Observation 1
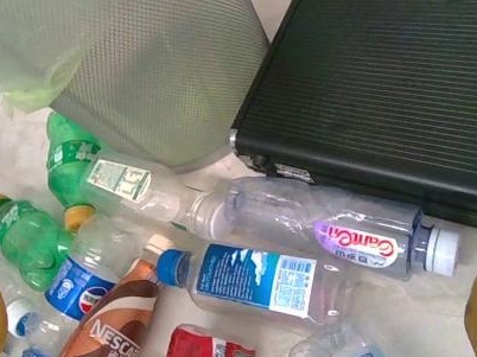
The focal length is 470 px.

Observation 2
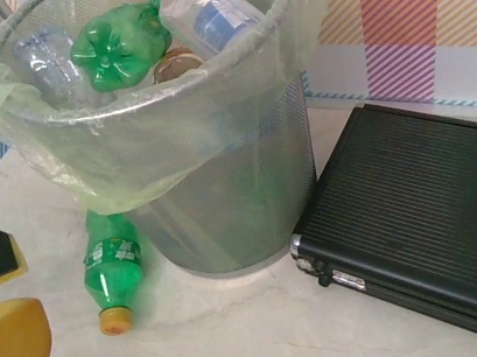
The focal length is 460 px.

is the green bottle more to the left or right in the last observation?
Left
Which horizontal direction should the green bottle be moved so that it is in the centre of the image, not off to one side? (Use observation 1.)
Right
